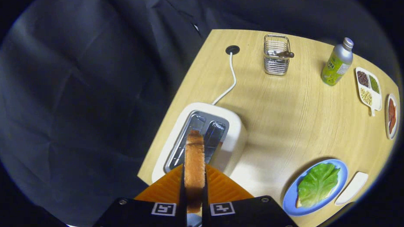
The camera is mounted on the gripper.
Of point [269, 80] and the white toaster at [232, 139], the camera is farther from point [269, 80].
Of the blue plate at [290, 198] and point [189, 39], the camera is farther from point [189, 39].
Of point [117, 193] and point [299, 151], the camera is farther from point [117, 193].
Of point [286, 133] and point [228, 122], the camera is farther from point [286, 133].
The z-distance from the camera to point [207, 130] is 10.1 inches.
